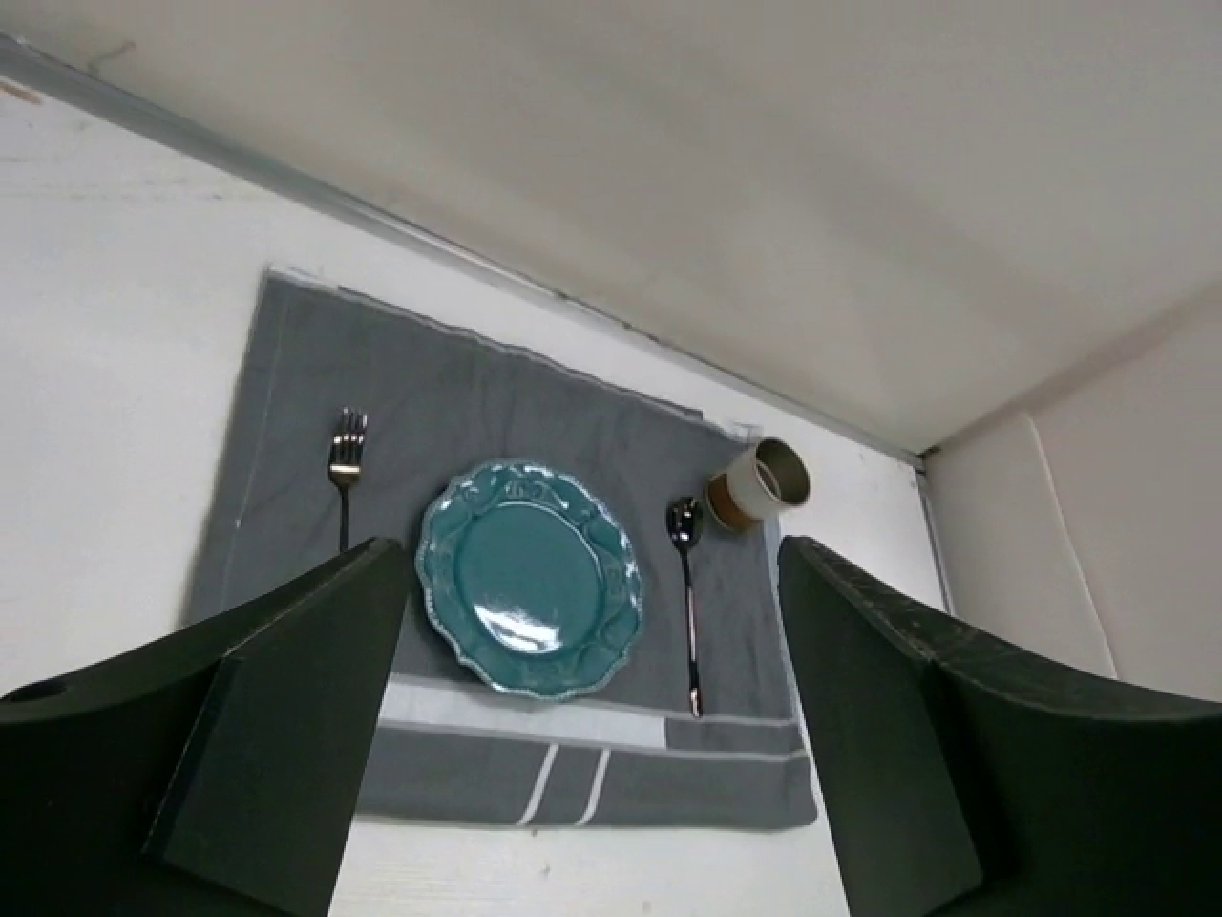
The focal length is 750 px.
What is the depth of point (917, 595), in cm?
92.3
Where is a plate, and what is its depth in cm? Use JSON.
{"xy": [527, 572], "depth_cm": 61.7}
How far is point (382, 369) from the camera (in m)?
0.623
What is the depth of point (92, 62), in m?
0.584
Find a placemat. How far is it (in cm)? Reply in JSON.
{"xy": [621, 755], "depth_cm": 59.7}
